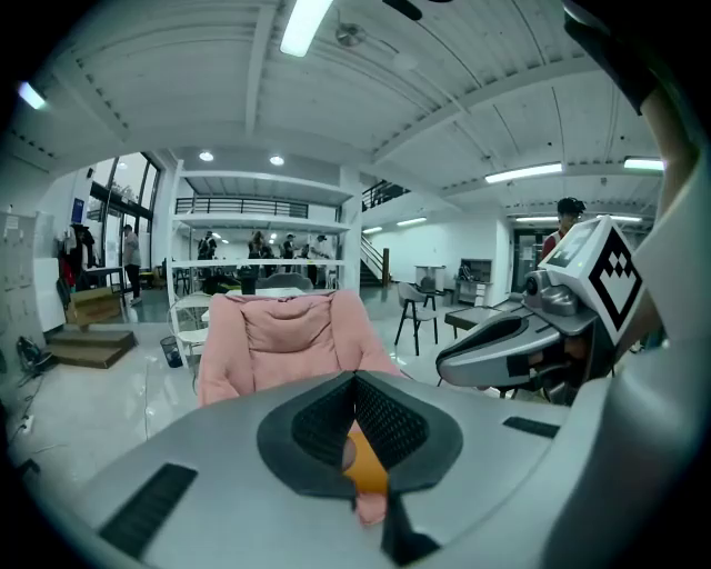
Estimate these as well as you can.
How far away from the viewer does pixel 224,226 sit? approx. 1.641 meters
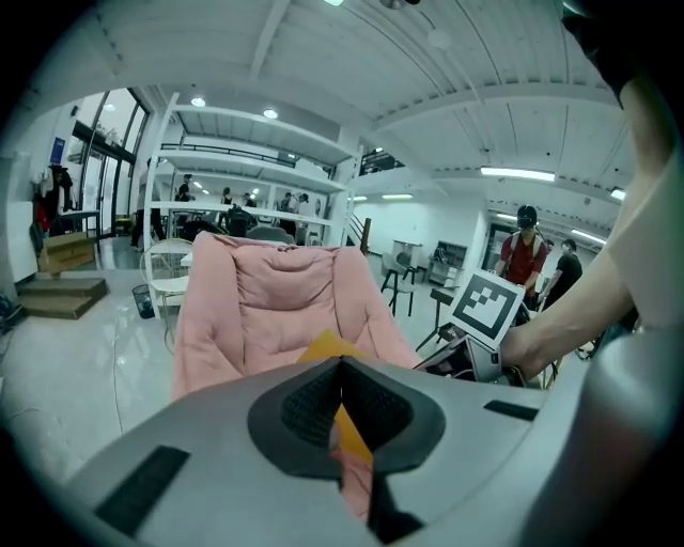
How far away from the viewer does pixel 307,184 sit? approx. 1.760 meters
